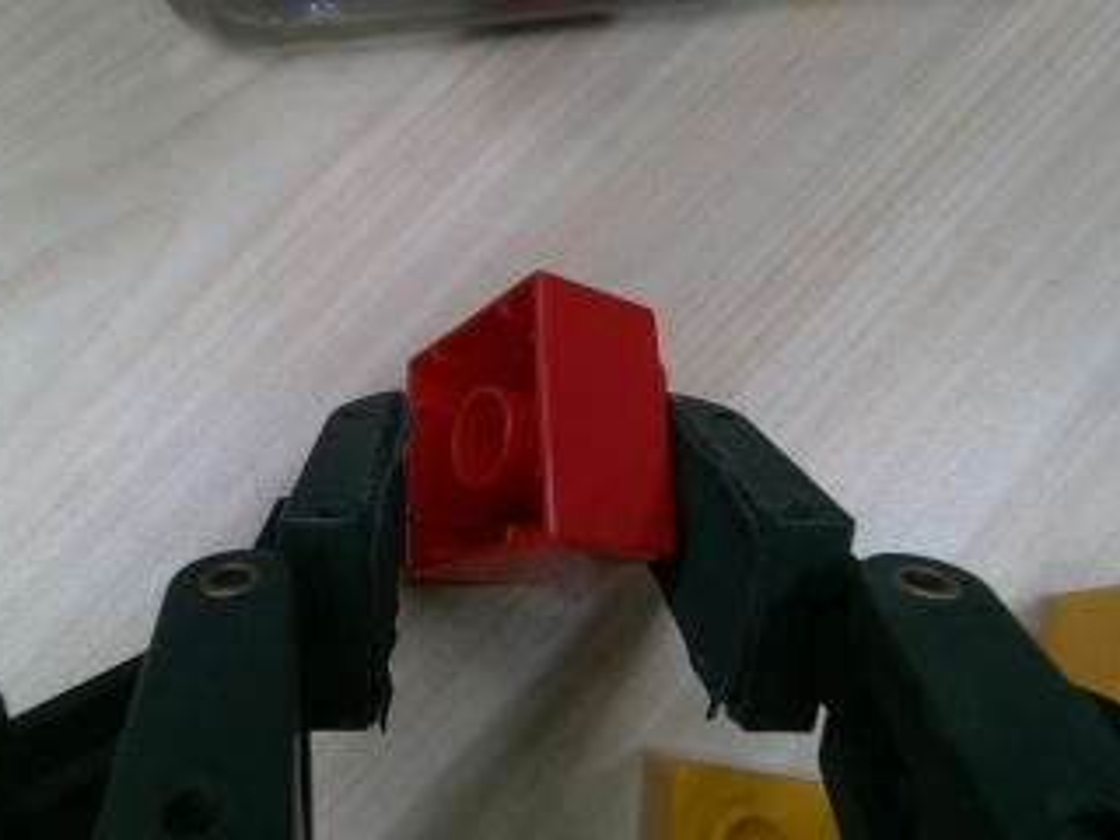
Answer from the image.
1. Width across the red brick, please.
My estimate is 3.1 centimetres.
